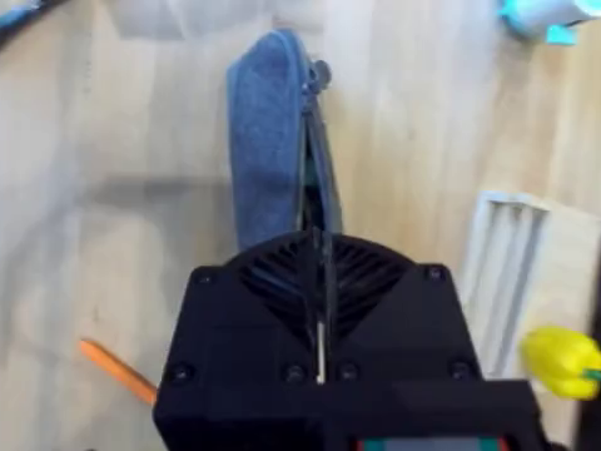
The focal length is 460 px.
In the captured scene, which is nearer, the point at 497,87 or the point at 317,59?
the point at 317,59

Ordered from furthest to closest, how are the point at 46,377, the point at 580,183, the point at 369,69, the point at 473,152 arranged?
the point at 580,183, the point at 473,152, the point at 369,69, the point at 46,377

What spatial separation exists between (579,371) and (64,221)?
1.457 feet

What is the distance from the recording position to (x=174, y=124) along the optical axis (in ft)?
1.266

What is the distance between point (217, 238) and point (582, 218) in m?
0.355

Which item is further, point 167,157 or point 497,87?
point 497,87

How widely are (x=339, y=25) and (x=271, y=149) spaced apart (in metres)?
0.163

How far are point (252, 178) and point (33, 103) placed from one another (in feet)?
0.583

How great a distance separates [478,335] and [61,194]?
407mm

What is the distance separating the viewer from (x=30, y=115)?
35.9 centimetres

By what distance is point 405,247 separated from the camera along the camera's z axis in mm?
451

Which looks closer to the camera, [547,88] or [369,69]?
[369,69]

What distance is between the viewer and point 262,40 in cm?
34.8

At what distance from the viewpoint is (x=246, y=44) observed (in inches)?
15.52

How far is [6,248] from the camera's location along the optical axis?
364 mm

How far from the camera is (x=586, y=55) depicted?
492mm

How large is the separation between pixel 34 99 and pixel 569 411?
626 millimetres

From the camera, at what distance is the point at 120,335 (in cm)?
39.2

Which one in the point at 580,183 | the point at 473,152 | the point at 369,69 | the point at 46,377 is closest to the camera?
the point at 46,377

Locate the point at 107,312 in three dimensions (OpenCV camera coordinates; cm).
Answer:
(-16.0, 7.2, 38.7)

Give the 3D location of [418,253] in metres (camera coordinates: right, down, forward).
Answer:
(0.119, 0.028, 0.456)

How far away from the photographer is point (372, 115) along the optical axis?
16.94 inches

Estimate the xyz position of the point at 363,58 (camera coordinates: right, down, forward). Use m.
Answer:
(0.059, -0.156, 0.423)
